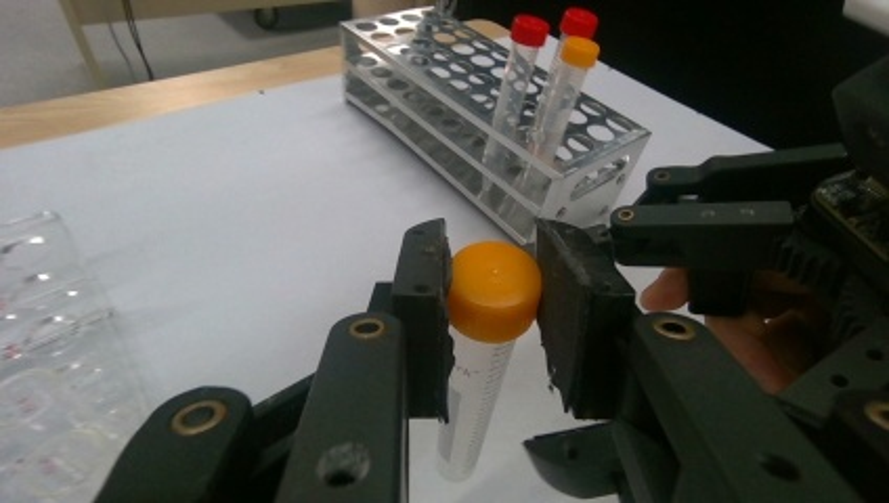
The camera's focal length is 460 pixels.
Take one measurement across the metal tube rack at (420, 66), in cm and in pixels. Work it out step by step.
True size ≈ 25.6 cm
Opposite edges: (344, 50), (612, 202)
Size in pixels = √((612 - 344)² + (202 - 50)²) = 308 px
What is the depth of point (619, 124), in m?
0.315
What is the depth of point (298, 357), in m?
0.242
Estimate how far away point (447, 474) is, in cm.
20.2
